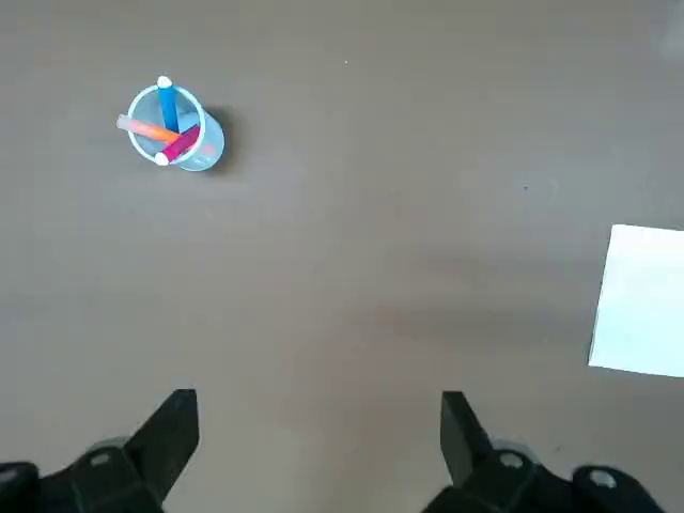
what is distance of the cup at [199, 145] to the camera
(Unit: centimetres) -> 48.4 centimetres
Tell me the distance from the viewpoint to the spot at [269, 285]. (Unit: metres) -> 0.595 metres
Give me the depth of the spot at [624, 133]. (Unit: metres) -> 0.573 metres
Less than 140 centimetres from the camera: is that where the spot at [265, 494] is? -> yes
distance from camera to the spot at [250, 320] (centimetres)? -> 60.1 centimetres
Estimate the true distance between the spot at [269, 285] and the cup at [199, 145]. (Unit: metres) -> 0.213 metres
